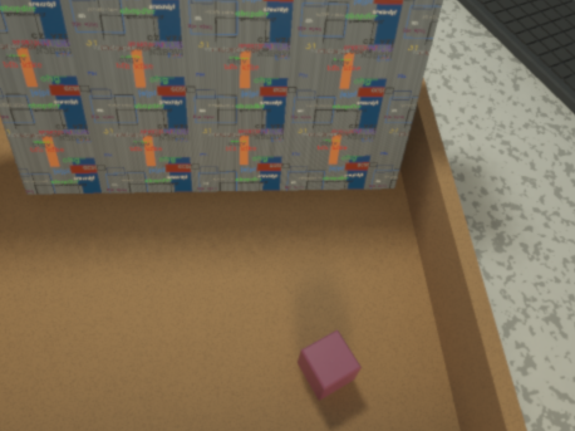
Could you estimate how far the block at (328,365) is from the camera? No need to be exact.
15in
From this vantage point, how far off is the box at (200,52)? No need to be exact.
15in
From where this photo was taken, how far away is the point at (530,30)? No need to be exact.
25in
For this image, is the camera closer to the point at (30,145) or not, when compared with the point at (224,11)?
No
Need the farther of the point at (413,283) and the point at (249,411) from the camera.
The point at (413,283)
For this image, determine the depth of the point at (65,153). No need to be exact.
17in
